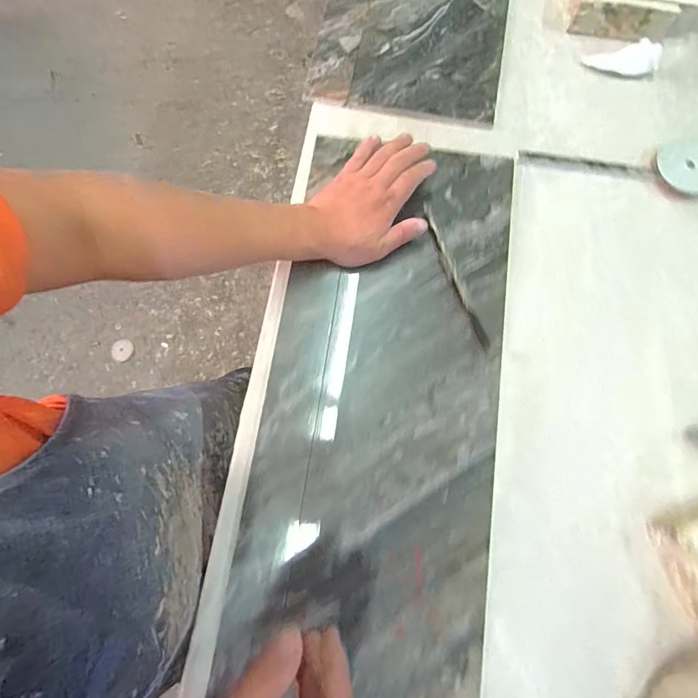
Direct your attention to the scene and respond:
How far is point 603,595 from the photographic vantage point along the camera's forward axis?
414 mm

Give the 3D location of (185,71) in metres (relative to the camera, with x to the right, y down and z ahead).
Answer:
(-0.675, -1.145, 1.665)

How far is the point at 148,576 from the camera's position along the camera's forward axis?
0.309m

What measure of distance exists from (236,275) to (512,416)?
3.870ft

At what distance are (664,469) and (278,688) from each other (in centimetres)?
43.0

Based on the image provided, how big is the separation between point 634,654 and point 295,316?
481mm

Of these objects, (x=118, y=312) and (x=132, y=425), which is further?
(x=118, y=312)

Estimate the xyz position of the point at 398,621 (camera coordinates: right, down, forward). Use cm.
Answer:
(4.9, 26.5, 40.1)

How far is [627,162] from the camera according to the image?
0.508 m

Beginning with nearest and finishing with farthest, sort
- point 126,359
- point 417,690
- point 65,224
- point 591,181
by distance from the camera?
point 65,224 < point 417,690 < point 591,181 < point 126,359

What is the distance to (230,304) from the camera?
1412 mm

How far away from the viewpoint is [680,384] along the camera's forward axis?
0.448m

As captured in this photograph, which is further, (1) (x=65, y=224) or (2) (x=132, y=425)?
(2) (x=132, y=425)

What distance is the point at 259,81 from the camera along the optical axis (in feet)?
5.329

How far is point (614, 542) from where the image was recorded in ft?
1.396

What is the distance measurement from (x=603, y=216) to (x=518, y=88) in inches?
8.12

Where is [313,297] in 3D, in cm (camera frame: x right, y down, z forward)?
(-4.1, -6.0, 47.4)

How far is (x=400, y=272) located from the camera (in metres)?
0.478

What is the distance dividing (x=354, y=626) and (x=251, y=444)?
8.00 inches

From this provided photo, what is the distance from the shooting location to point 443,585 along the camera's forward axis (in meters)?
0.407

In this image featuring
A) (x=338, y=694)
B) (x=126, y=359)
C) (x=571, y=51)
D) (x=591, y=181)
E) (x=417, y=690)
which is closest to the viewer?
(x=338, y=694)

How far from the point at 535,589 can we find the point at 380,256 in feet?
1.276

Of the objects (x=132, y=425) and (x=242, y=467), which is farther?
(x=242, y=467)
